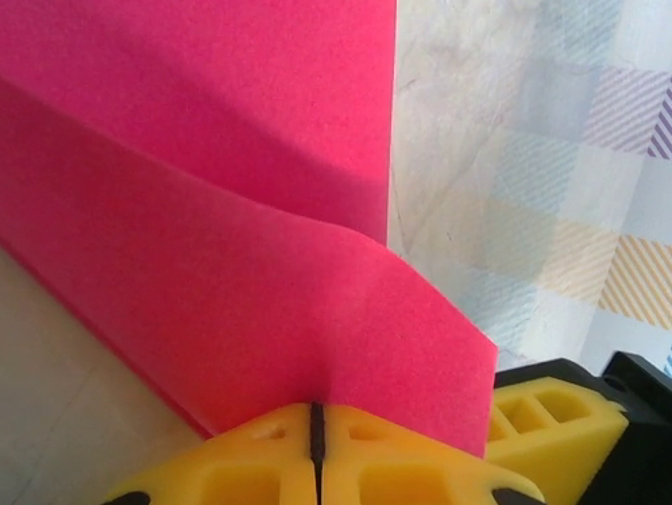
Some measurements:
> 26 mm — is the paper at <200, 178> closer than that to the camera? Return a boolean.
false
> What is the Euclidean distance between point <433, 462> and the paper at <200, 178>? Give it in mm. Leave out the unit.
48
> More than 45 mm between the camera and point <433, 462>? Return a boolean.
true
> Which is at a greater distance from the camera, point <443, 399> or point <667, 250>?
point <667, 250>
